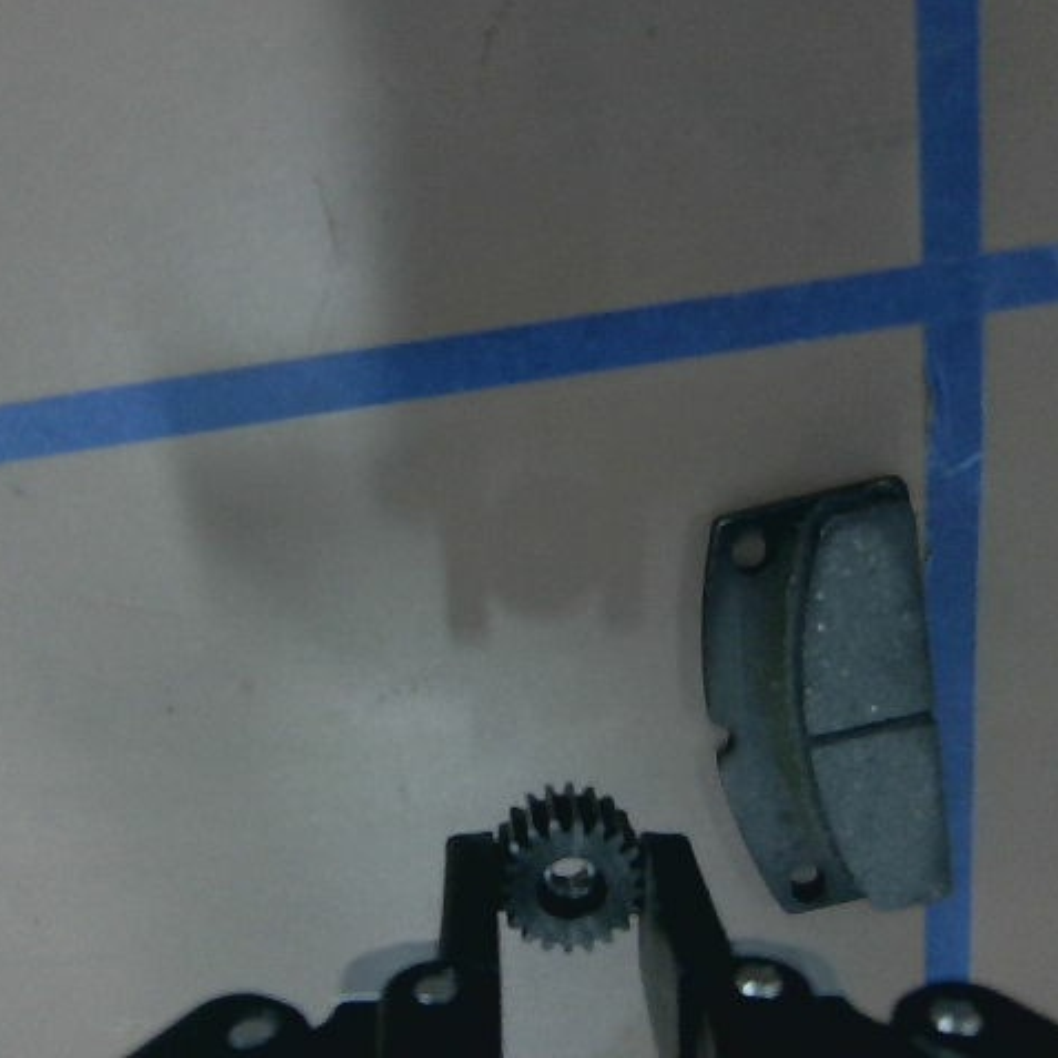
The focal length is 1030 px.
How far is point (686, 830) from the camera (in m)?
0.208
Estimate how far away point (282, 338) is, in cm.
17.0
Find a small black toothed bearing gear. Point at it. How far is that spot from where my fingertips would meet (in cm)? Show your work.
Where the fingertips would meet: at (567, 898), depth ≈ 16.0 cm
Small black toothed bearing gear: at (573, 846), depth ≈ 14.7 cm
Forward = object depth − fingertip depth = 14.7 − 16.0 = -1.3 cm
Right of the fingertips ≈ 0.0 cm
Down from the fingertips ≈ -1.2 cm
Total distance = √(forward² + right² + down²) = √((-1.3)² + 0.0² + (-1.2)²) = 1.8 cm
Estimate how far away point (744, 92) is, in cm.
16.1
